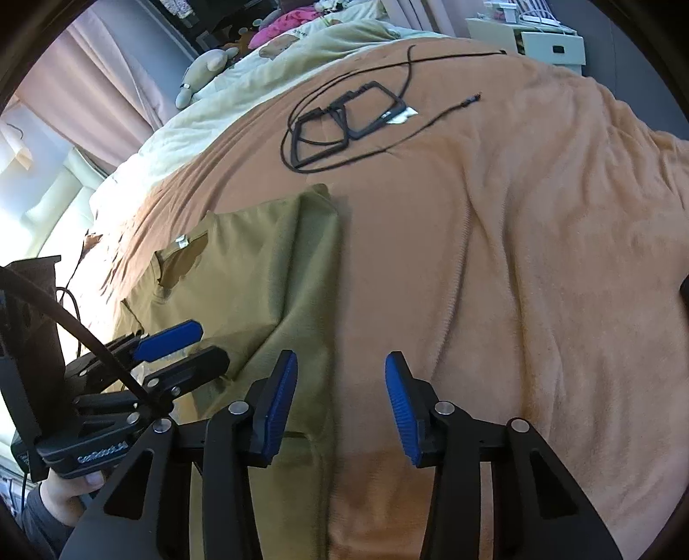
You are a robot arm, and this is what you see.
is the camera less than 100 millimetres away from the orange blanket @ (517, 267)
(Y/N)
N
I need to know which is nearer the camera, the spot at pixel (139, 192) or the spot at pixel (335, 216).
the spot at pixel (335, 216)
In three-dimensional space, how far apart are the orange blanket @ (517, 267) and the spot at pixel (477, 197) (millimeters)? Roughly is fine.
around 71 millimetres
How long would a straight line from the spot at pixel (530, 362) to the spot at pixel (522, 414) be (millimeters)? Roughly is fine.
around 29 millimetres
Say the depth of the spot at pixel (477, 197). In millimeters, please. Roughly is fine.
around 185 millimetres
